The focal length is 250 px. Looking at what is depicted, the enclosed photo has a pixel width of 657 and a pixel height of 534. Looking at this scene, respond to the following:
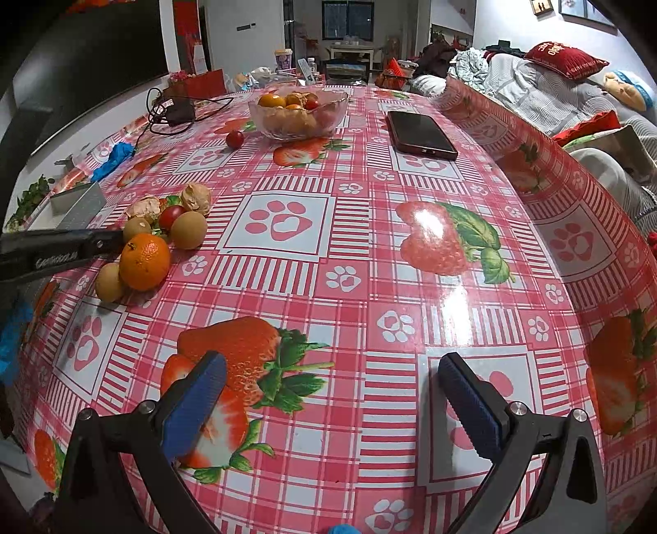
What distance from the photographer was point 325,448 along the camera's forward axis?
0.088 metres

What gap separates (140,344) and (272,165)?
0.638 feet

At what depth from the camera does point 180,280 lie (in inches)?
5.54

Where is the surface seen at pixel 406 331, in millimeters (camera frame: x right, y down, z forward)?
(38, 25, 122)

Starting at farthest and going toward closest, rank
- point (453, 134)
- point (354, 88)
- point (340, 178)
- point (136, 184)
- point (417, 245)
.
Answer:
point (354, 88), point (453, 134), point (136, 184), point (340, 178), point (417, 245)

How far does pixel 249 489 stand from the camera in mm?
75

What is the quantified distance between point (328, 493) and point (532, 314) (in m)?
0.152

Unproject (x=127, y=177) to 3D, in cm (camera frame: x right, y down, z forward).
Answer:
(-29.0, -14.8, 25.2)

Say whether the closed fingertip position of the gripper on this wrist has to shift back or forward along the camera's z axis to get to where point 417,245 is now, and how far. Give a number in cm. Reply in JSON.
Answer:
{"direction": "forward", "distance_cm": 2.9}

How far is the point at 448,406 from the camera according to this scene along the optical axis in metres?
0.097

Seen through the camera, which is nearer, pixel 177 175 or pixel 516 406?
pixel 516 406

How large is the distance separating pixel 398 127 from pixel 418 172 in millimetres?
107

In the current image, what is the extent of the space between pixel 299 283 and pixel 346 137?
216 mm

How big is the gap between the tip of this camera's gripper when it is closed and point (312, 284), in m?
0.038

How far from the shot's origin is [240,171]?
22.1cm

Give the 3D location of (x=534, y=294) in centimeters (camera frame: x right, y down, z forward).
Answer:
(13.8, 0.9, 13.1)

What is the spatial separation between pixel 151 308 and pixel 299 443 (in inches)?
4.59

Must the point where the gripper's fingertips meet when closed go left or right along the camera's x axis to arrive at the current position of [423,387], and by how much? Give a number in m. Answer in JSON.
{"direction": "right", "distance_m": 0.041}

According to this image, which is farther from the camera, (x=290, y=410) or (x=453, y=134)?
(x=453, y=134)

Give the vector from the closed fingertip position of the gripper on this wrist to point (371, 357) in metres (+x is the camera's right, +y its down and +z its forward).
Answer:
(0.018, -0.001, -0.015)

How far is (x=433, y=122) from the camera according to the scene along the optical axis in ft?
1.005

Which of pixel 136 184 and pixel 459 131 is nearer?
pixel 136 184

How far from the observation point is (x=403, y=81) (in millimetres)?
1689

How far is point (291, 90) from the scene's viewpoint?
27.9 centimetres

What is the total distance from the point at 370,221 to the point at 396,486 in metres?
0.157

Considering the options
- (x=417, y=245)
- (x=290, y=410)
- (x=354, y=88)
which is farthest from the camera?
(x=354, y=88)

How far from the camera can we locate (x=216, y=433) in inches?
3.50
